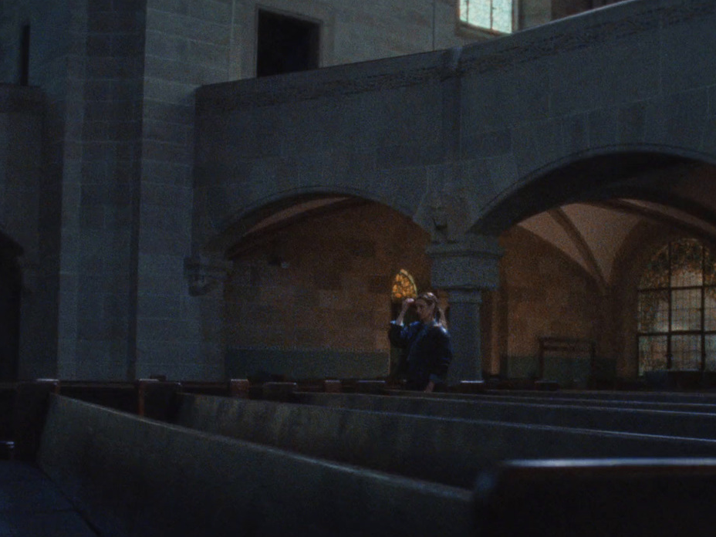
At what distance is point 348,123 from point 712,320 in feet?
25.5

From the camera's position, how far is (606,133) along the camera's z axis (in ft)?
32.0

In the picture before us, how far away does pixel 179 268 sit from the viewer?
12981mm

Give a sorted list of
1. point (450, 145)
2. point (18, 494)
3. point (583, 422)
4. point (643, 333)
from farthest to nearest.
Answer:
point (643, 333)
point (450, 145)
point (18, 494)
point (583, 422)

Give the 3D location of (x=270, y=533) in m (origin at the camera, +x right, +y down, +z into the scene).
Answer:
(-0.13, 0.41, 1.68)

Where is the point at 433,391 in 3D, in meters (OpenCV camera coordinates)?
(0.44, 0.72, 6.35)

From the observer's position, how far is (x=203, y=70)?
1324 centimetres

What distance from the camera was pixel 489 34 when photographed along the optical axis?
656 inches

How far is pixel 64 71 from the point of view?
13.1 m

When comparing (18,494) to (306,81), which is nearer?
(18,494)

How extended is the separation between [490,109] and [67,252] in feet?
17.2

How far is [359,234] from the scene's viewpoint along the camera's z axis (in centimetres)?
1620

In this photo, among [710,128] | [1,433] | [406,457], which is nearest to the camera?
[406,457]

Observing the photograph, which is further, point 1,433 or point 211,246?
point 211,246

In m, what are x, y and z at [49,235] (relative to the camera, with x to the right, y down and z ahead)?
(-3.59, -0.38, 13.11)

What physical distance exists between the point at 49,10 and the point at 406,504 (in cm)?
1321

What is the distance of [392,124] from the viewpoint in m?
11.7

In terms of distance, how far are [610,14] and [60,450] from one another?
7.16 m

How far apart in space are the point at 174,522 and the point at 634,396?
3.64 m

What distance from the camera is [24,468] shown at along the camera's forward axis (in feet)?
15.9

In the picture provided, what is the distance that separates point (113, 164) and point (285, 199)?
207 centimetres

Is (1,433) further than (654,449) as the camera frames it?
Yes

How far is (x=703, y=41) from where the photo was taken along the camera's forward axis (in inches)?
357
